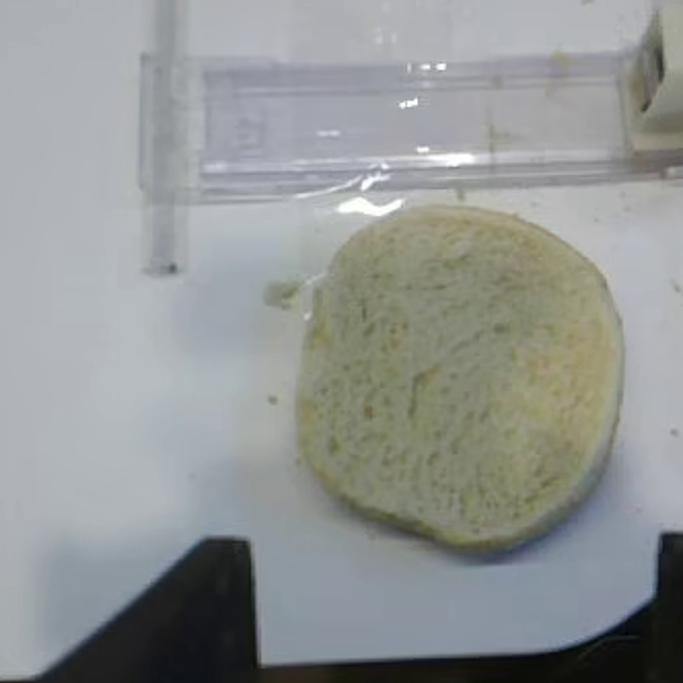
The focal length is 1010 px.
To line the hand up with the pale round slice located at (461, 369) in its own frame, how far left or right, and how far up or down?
right by 0.1 inches, then down by 0.8 inches

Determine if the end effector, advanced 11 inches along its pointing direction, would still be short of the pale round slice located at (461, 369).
no

